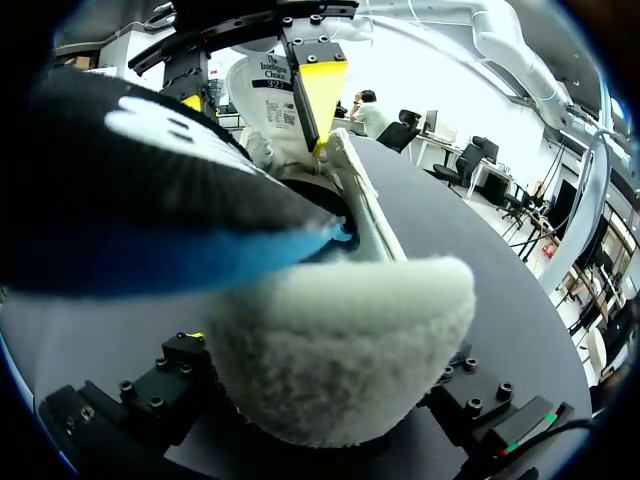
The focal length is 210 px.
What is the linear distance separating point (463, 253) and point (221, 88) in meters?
3.01

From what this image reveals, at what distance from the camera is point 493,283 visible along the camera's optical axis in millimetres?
193

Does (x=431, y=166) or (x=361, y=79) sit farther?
(x=431, y=166)

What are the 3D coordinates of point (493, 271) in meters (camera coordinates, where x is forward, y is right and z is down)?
(0.212, 0.239, 0.035)

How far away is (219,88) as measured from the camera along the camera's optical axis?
75.92 inches

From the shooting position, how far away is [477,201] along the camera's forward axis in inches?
120.55

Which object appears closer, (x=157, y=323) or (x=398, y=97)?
(x=157, y=323)

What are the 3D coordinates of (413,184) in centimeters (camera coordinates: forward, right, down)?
(42.1, 21.3, -13.5)

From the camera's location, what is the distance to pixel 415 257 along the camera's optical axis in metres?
0.21

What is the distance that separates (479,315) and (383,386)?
190 mm

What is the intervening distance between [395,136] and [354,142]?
142.1cm

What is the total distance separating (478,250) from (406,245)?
0.14m

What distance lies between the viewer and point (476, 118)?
8.486 ft

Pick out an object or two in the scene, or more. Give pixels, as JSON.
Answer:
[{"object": "raised tongue", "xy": [270, 91]}]

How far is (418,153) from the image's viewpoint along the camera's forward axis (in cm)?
275.1

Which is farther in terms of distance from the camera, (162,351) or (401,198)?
(401,198)

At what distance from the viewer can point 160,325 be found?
0.12 metres

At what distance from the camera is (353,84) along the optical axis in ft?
7.71
